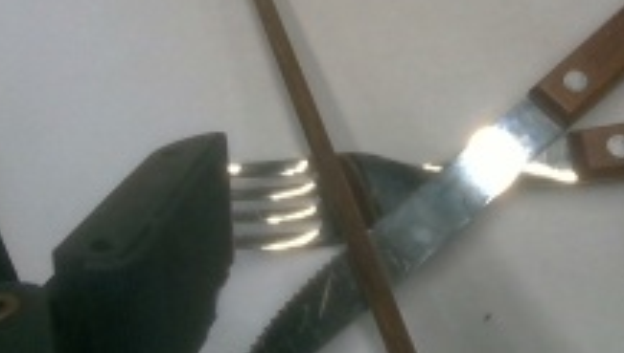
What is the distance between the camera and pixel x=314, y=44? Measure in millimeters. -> Pixel x=314, y=44 has a depth from the camera of 178 mm.
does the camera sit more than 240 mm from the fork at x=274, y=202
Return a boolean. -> False
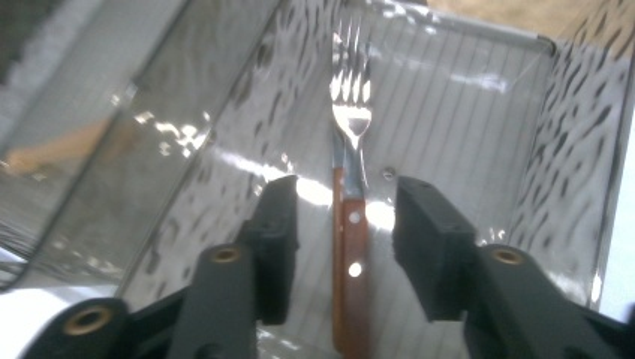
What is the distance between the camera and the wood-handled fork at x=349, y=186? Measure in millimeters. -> The wood-handled fork at x=349, y=186 has a depth from the camera of 197 mm.
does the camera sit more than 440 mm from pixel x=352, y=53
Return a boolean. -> False
